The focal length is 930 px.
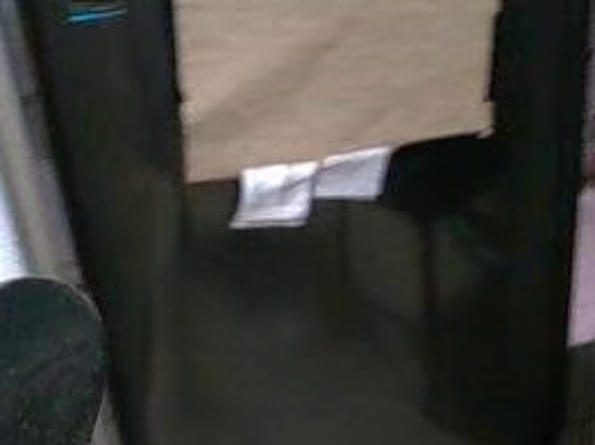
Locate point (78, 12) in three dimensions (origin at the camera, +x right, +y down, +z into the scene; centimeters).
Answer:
(-18.7, -17.9, 79.0)

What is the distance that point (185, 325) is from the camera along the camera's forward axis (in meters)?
0.97

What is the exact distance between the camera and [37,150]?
0.81 m

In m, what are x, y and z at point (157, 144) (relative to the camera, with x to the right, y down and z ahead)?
(-0.129, -0.072, 0.857)

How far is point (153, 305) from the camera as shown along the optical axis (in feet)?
3.11

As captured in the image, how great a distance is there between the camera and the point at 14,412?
72 millimetres

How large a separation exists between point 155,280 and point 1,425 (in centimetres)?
87.3

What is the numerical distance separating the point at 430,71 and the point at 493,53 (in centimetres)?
7.3

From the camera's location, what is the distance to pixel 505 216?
1025mm

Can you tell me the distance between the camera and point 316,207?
3.096ft

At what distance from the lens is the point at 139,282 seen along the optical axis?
0.93 m

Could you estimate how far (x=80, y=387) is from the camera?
3.33 inches

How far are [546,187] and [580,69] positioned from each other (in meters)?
0.14

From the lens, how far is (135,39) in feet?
2.65

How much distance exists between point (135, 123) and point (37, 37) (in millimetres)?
114

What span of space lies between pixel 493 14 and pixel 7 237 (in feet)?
1.62

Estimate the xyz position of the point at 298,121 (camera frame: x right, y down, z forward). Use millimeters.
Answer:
(1, -95, 878)

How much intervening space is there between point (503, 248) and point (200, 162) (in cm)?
37.9
